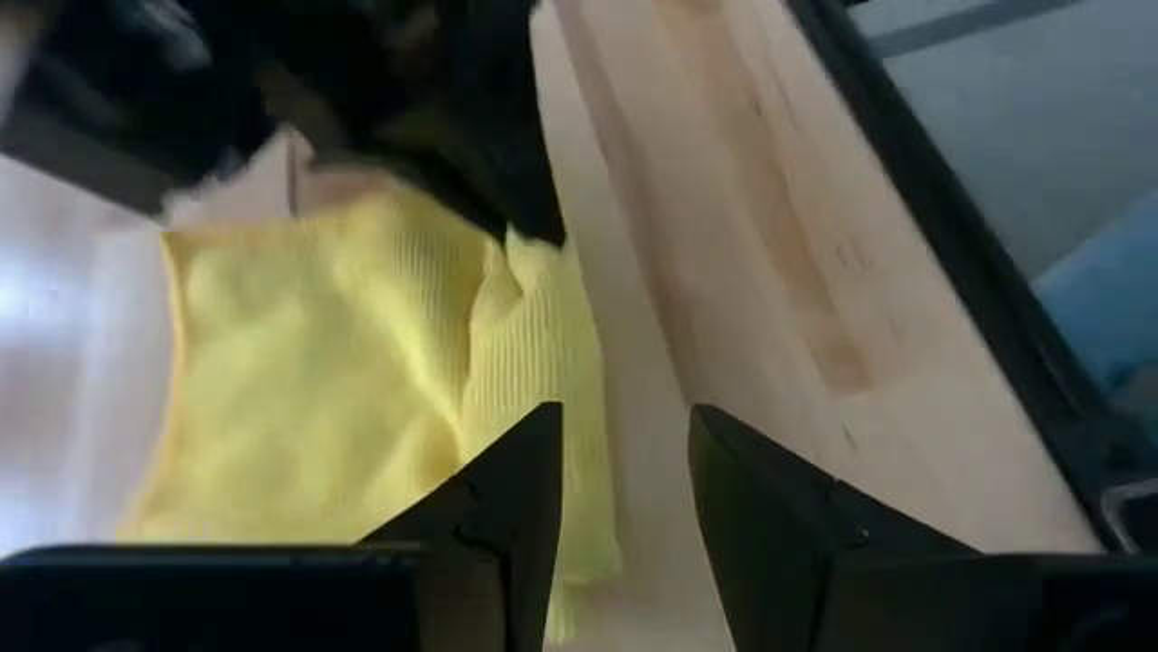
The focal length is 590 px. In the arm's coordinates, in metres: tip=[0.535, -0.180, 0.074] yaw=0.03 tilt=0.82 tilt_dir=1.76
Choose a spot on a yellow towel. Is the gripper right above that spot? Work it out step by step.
Yellow towel: pixel (384, 334)
Spot straight below the gripper: (662, 506)
Error right in the image ≈ -0.096 m
Error up in the image ≈ 0.062 m
Image right, in the arm's axes = (cos(yaw), sin(yaw)) = (cos(0.03), sin(0.03)) = (1.000, 0.030)
Image up, in the arm's axes = (-sin(yaw), cos(yaw)) = (-0.030, 1.000)
Move = error right × image right + error up × image up = -0.096 × (1.000, 0.030) + 0.062 × (-0.030, 1.000) = (-0.098, 0.059) m
Goal = tip + move = (0.535, -0.180) + (-0.098, 0.059) = (0.437, -0.121) m
Distance to move = √((-0.098)² + 0.059²) = 0.114 m
Lined up (within 0.02 m)? 0.114 ≥ 0.02, so no
